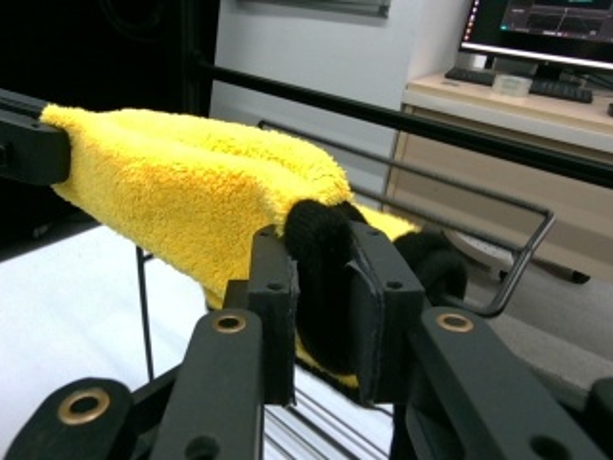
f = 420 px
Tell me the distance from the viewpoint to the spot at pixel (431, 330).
About 2.6 in.

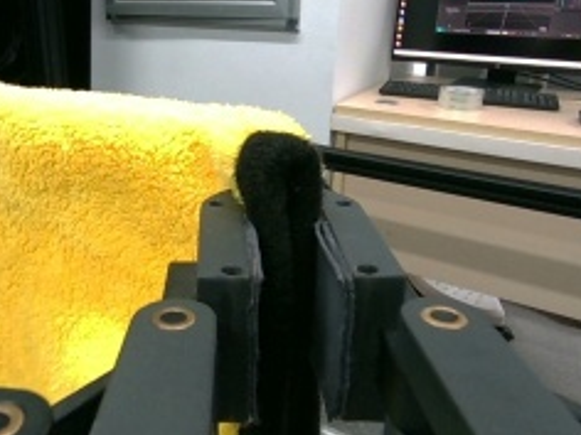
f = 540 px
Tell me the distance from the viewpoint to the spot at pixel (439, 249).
About 55.2 in.

